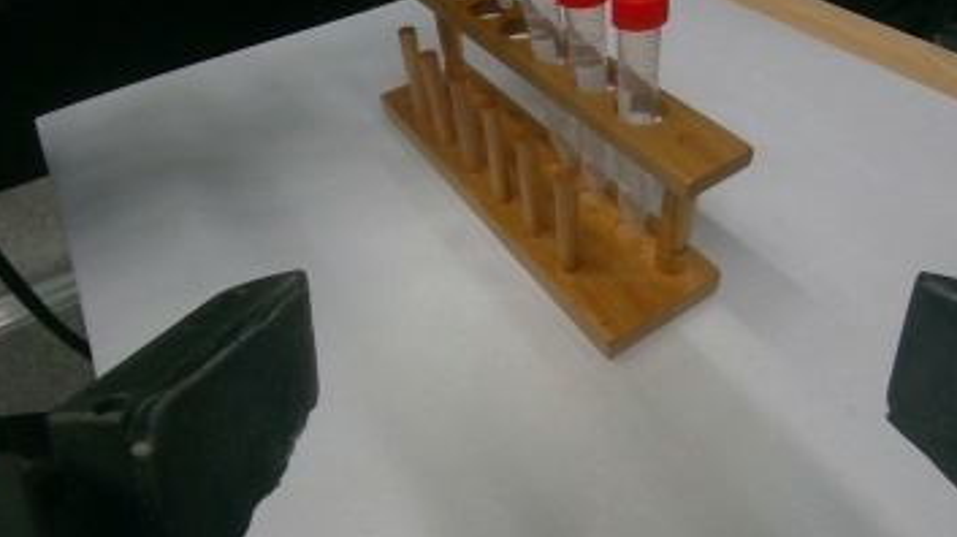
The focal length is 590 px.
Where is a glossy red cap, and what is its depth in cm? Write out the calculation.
Position in the image: (641, 12)
Opposite edges: (614, 5), (668, 5)
Size in pixels = 668 - 614 = 54 px
True size ~ 1.9 cm
Distance = focal length * true size / size in pixels = 590 * 1.9 / 54 = 20.8 cm
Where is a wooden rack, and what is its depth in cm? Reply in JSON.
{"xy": [624, 277], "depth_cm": 27.5}
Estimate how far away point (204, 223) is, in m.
0.33
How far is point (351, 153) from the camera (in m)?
0.37
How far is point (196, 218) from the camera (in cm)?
33.7
